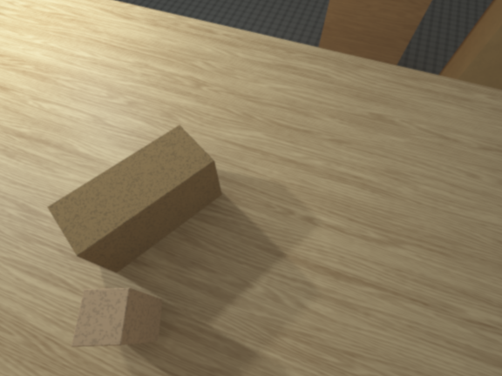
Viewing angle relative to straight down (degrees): 29 deg
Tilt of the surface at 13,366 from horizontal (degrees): 0 deg
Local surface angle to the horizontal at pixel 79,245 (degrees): 0 deg
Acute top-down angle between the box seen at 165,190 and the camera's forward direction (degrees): 49 deg
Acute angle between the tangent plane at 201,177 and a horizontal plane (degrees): 90 deg
